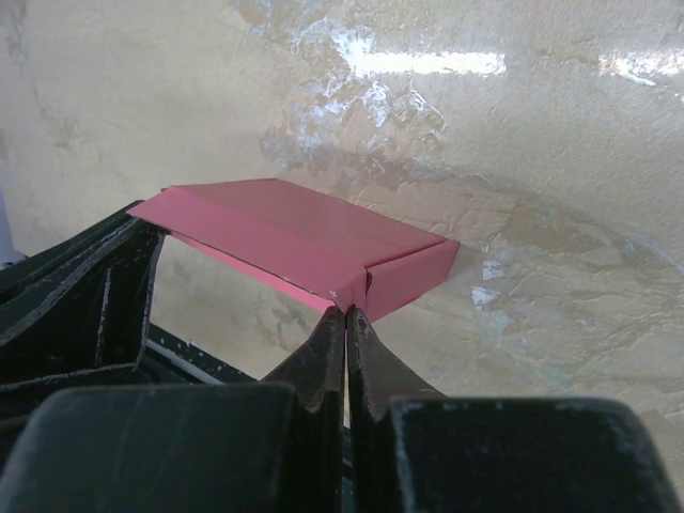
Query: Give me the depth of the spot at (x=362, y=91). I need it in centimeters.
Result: The camera is 22.3 centimeters from the spot at (x=362, y=91).
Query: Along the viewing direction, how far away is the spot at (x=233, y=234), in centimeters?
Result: Its depth is about 17.1 centimeters.
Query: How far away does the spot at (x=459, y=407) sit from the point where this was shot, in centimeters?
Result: Estimated at 3.3 centimeters.
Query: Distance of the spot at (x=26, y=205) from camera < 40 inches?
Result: Yes.
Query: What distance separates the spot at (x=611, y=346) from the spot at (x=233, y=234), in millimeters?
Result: 171 millimeters
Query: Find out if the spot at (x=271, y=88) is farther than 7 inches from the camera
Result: Yes.
